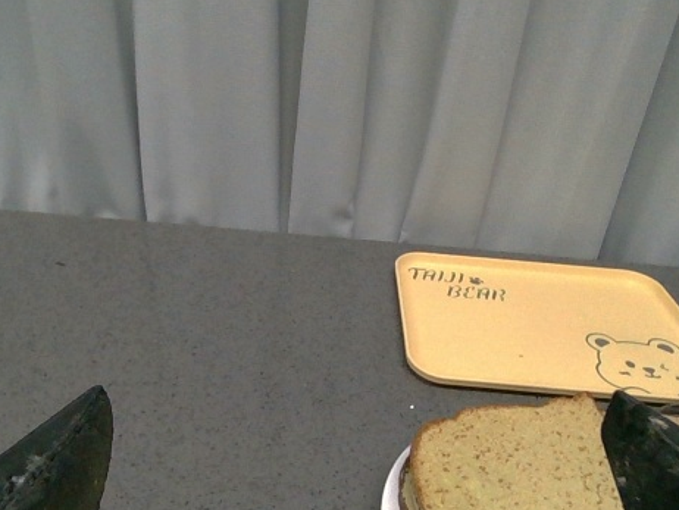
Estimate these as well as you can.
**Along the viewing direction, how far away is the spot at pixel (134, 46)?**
0.665m.

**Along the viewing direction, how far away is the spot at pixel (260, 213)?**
0.756m.

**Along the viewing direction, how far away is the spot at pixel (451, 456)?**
0.364m.

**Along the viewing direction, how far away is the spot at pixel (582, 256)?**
0.772m.

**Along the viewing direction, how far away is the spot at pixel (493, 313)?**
0.635m.

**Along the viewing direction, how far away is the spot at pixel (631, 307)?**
0.673m.

